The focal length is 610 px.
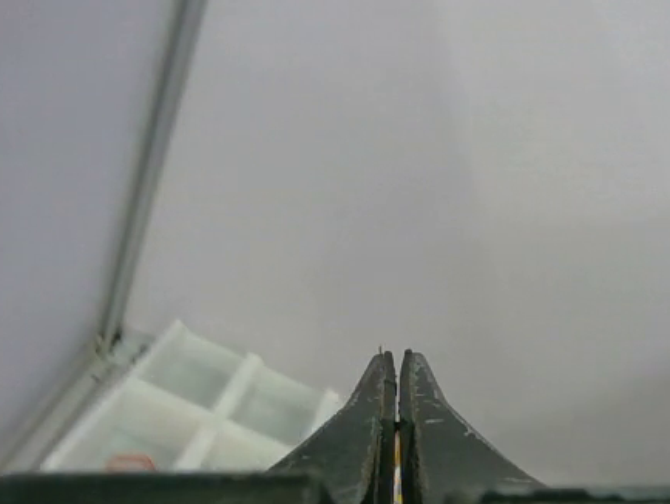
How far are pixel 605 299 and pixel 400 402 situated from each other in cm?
78.8

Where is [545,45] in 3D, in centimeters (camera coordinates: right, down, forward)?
(23.9, -23.4, 67.8)

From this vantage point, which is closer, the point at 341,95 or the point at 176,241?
the point at 341,95

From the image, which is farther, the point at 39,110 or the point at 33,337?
the point at 33,337

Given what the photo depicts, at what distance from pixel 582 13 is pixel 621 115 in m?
0.13

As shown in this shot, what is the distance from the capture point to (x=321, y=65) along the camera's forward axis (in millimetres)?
734

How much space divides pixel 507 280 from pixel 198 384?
1.502 ft

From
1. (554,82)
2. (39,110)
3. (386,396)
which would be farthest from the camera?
(554,82)

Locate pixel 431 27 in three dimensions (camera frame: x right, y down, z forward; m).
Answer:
(0.110, -0.253, 0.691)

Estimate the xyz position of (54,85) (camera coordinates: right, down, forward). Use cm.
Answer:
(-23.0, -13.6, 54.0)

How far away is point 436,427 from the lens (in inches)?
3.73

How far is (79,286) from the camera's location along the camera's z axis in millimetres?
796

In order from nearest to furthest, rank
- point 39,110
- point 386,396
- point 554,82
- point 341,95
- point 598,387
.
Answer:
1. point 386,396
2. point 39,110
3. point 554,82
4. point 341,95
5. point 598,387

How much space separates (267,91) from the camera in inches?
29.88

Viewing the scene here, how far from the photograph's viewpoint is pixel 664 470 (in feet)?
3.05

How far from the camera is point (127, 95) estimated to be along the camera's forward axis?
2.277 feet

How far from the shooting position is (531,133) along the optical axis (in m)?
0.72

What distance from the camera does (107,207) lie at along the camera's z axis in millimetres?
779

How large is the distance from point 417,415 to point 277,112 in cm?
70.1

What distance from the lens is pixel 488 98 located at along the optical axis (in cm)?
71.5

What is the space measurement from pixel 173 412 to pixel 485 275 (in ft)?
1.44

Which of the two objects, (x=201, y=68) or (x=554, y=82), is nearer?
(x=554, y=82)

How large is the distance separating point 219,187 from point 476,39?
14.78 inches
